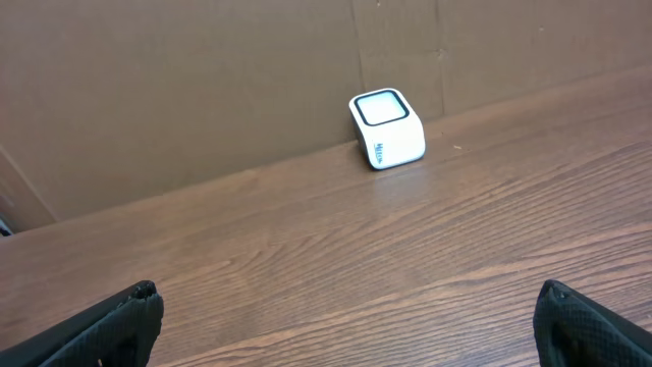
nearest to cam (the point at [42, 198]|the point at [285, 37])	point at [285, 37]
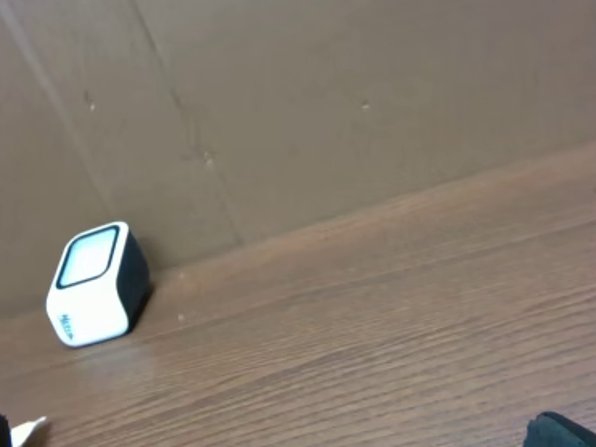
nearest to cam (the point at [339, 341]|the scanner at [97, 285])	point at [339, 341]
